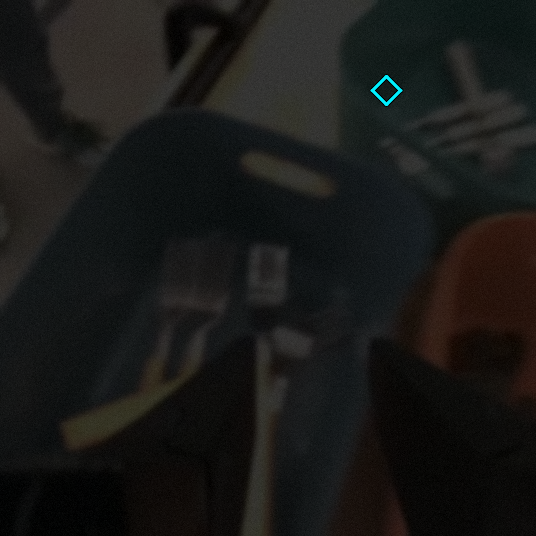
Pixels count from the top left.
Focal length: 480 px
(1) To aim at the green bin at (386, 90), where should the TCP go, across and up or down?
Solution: right: 92 mm, then up: 62 mm
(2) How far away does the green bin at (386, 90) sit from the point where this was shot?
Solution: around 429 mm
